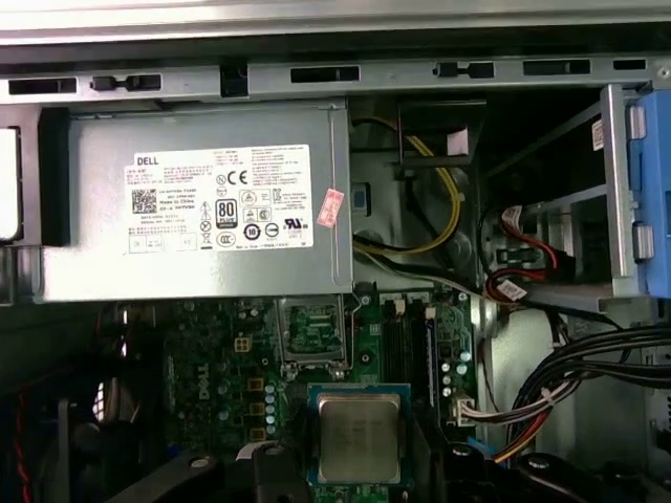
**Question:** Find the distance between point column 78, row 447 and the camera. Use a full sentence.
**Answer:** Point column 78, row 447 lies at roughly 0.185 m from the camera.

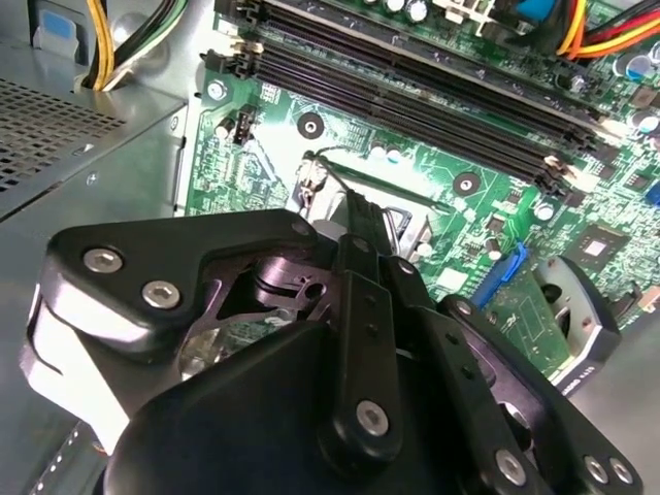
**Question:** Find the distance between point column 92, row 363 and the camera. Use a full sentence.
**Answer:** Point column 92, row 363 lies at roughly 0.065 m from the camera.

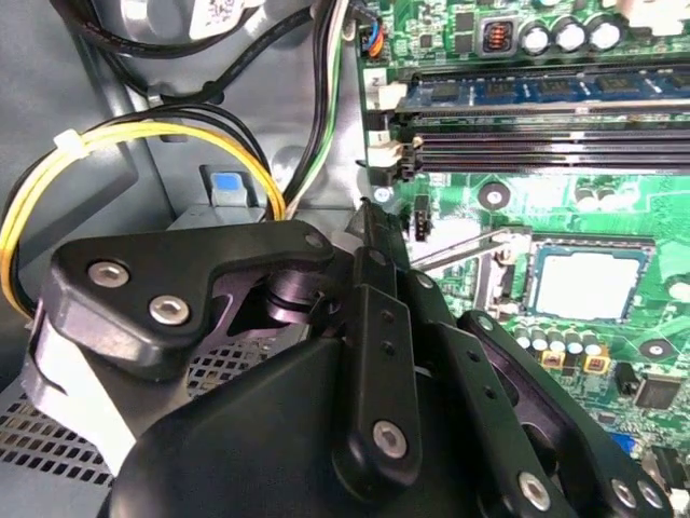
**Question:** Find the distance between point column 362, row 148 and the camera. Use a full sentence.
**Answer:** Point column 362, row 148 lies at roughly 0.176 m from the camera.

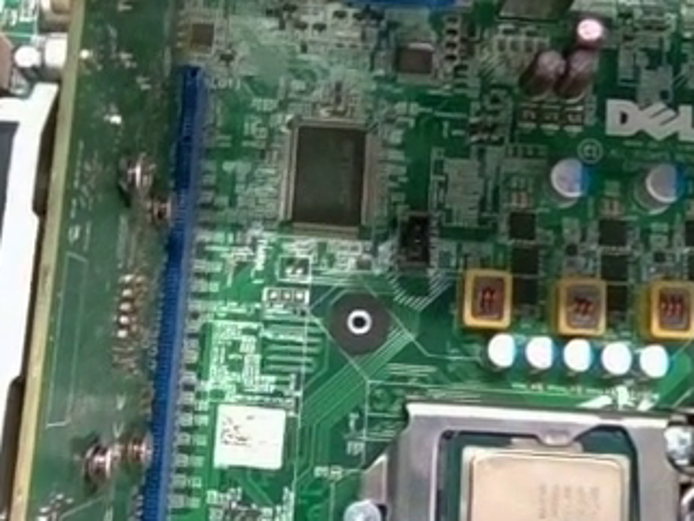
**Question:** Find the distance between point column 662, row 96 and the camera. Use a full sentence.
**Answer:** Point column 662, row 96 lies at roughly 0.179 m from the camera.

